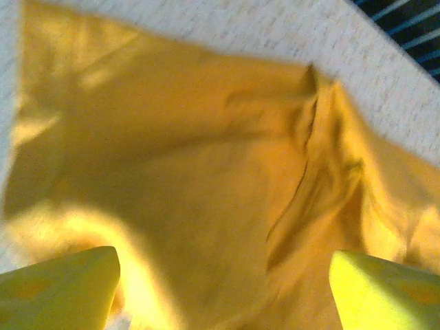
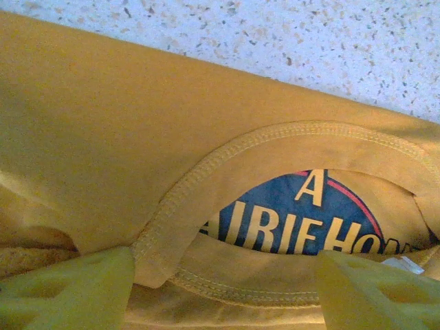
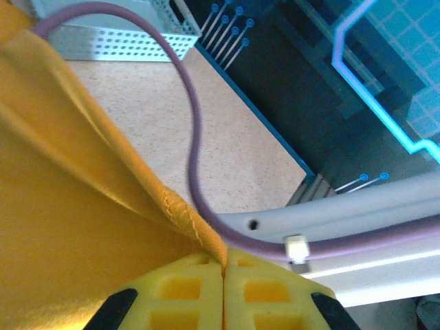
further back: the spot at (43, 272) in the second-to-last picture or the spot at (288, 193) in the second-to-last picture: The spot at (288, 193) in the second-to-last picture
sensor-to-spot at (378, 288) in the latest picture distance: 0.109 m
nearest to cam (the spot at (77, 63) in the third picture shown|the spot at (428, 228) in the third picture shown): The spot at (428, 228) in the third picture shown
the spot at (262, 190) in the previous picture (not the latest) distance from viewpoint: 0.129 m
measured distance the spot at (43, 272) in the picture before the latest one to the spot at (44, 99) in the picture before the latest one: 0.060 m
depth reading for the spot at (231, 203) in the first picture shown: 0.159 m
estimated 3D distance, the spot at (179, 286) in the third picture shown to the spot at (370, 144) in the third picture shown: 0.625 m
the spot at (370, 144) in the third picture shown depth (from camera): 0.587 m
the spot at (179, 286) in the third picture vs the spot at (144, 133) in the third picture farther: The spot at (144, 133) in the third picture
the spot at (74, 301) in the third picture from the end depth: 0.069 m
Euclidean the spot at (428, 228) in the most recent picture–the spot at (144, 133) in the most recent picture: 0.436 m
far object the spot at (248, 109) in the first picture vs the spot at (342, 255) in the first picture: The spot at (248, 109) in the first picture
